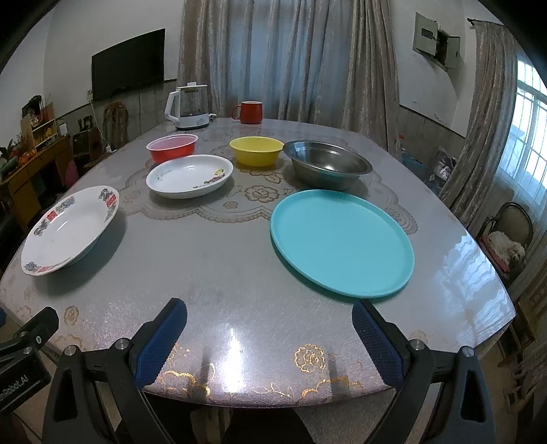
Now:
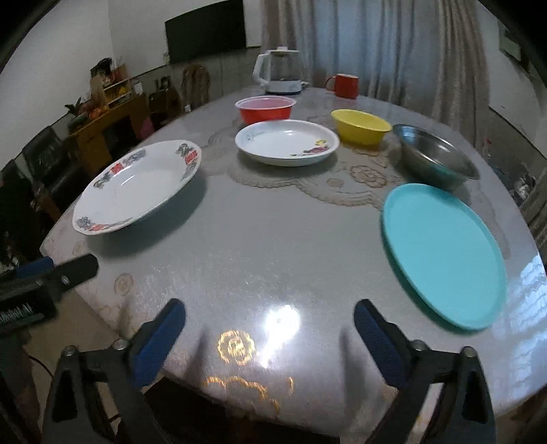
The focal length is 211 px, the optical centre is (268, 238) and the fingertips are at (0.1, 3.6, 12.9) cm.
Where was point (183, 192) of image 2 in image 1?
[107, 232]
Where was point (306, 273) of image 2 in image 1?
[211, 282]
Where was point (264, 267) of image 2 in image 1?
[177, 283]
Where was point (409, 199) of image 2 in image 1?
[298, 205]
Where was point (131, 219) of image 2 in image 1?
[69, 259]
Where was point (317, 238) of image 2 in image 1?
[217, 253]
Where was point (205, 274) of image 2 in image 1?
[133, 296]
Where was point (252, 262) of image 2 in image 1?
[167, 280]
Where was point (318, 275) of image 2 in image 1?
[222, 282]
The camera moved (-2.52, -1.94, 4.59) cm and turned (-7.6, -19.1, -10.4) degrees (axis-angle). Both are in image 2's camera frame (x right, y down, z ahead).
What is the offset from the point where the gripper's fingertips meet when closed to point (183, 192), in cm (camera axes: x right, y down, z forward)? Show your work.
Match in image 1: (107, 232)
Lens distortion: too large to triangulate
Estimated depth ≈ 25.0 cm
Right of the camera ≈ -10.9 cm
Down from the camera ≈ -5.8 cm
Offset = (right, down, depth) - fingertips = (-10.9, -5.8, 25.0) - (0.1, 3.6, 12.9) = (-11.0, -9.4, 12.1) cm
Would closing now pinch that exact spot? no
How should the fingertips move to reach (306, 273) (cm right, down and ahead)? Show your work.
Match in image 1: (211, 282)
Lens distortion: too large to triangulate
Estimated depth ≈ 17.2 cm
Right of the camera = (x - centre x) · depth / focal length = (306 - 268) · 17.2 / 211 = 3.1 cm
Down from the camera = (y - centre y) · depth / focal length = (273 - 238) · 17.2 / 211 = 2.9 cm
Offset = (right, down, depth) - fingertips = (3.1, 2.9, 17.2) - (0.1, 3.6, 12.9) = (3.0, -0.7, 4.3) cm
Would closing now pinch that exact spot? no
